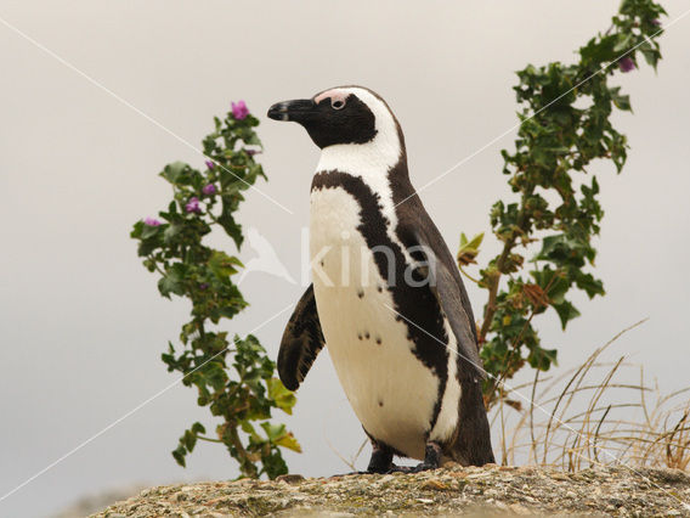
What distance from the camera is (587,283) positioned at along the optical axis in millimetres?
12505

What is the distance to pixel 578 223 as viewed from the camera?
41.4 ft

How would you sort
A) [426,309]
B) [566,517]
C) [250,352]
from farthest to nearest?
1. [250,352]
2. [426,309]
3. [566,517]

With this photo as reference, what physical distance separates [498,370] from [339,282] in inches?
136

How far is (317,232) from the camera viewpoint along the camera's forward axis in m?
9.52

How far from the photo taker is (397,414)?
950 centimetres

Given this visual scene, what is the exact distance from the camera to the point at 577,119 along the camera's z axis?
1253 cm

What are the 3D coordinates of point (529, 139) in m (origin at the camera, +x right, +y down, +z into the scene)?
(1.23, -0.80, 12.46)

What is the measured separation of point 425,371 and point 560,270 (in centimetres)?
327

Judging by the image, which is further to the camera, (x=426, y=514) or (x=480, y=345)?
(x=480, y=345)

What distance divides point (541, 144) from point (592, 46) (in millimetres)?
723

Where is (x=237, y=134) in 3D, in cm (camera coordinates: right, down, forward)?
(-69, -80, 1193)

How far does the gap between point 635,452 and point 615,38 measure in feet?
8.99

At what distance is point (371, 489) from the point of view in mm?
8454

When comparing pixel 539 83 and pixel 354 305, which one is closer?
pixel 354 305

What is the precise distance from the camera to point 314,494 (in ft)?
27.7

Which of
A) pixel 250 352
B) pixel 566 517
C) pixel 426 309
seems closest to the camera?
pixel 566 517

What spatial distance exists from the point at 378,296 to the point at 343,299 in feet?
0.82

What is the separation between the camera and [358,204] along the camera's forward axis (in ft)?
30.5

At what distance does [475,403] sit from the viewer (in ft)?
31.6

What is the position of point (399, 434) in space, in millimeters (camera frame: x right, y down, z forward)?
(281, 914, 9728)

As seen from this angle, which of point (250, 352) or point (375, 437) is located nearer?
point (375, 437)

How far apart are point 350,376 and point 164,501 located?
129 cm
